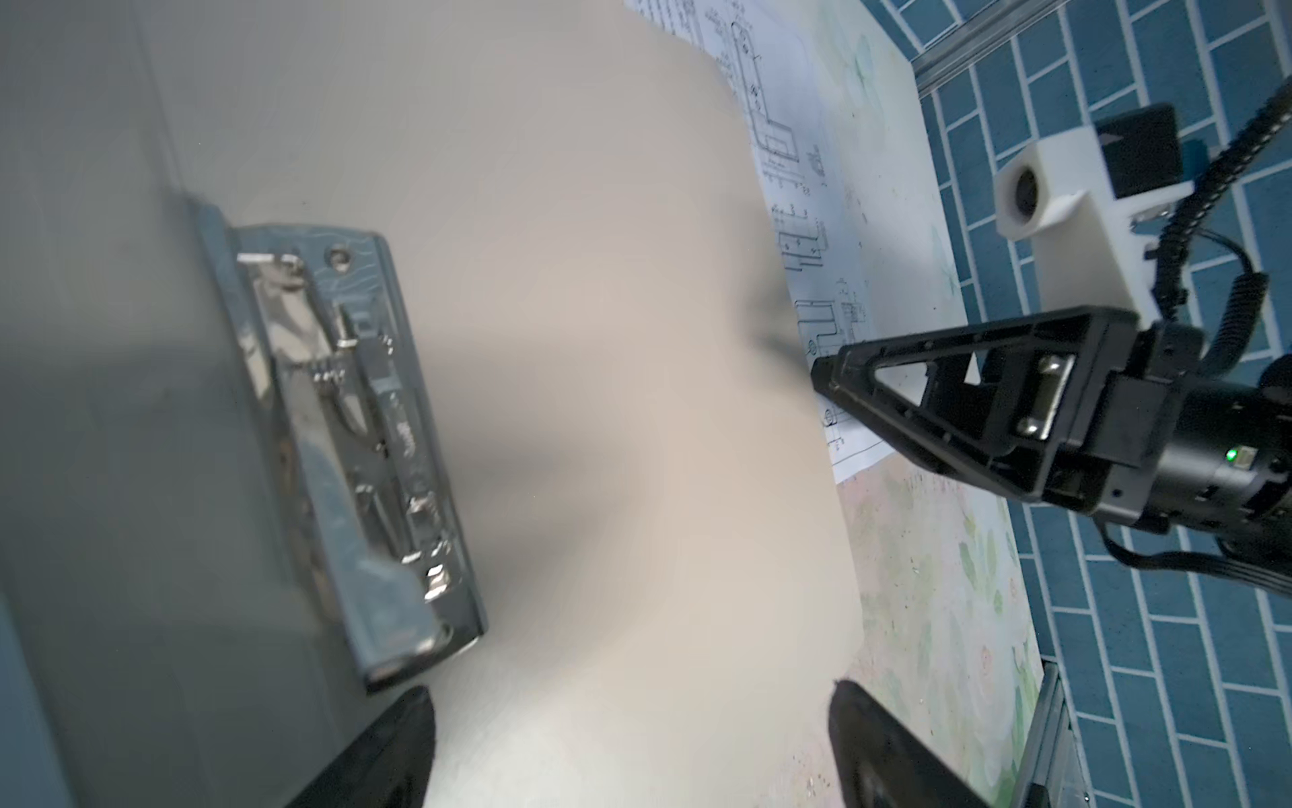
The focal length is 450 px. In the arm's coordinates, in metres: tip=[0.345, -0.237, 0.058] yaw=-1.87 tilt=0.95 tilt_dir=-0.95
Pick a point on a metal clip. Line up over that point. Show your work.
Metal clip: pixel (336, 454)
Where the gripper would land: (527, 665)
Error right in the image ≈ -0.052 m
Error up in the image ≈ 0.048 m
Image right, in the arm's axes = (cos(yaw), sin(yaw)) = (cos(-1.87), sin(-1.87)) = (-0.295, -0.956)
Image up, in the arm's axes = (-sin(yaw), cos(yaw)) = (0.956, -0.295)
Move = error right · image right + error up · image up = -0.052 · (-0.295, -0.956) + 0.048 · (0.956, -0.295) = (0.061, 0.036) m
New position = tip + move = (0.345, -0.237) + (0.061, 0.036) = (0.406, -0.201) m
Distance to move = √(0.061² + 0.036²) = 0.071 m
Already lined up (within 0.02 m)? 0.071 ≥ 0.02, so no
